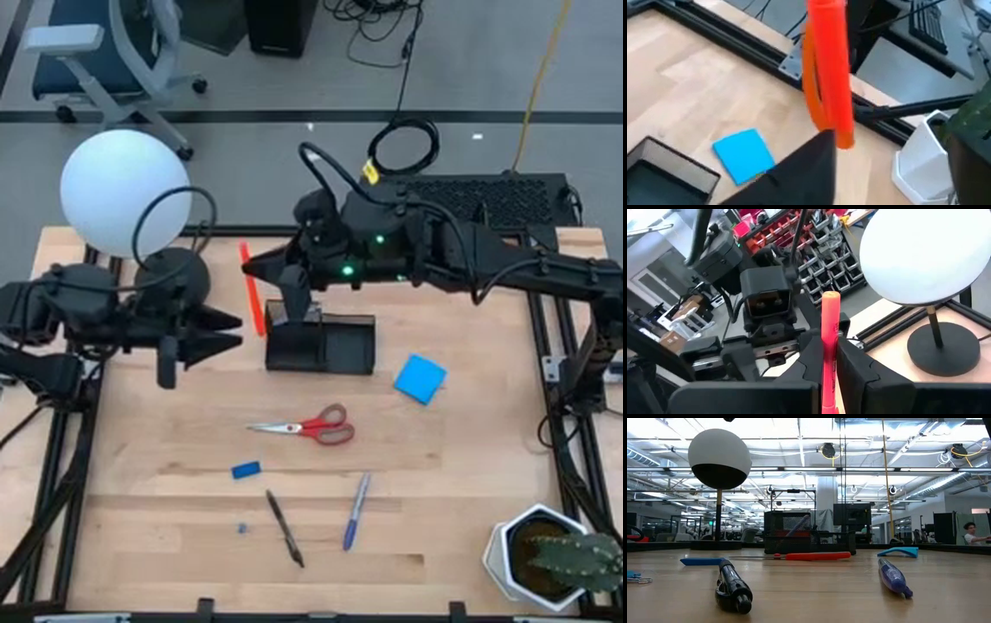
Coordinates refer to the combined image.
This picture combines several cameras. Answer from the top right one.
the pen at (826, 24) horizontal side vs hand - Left.
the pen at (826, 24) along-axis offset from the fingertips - 0.009 m.
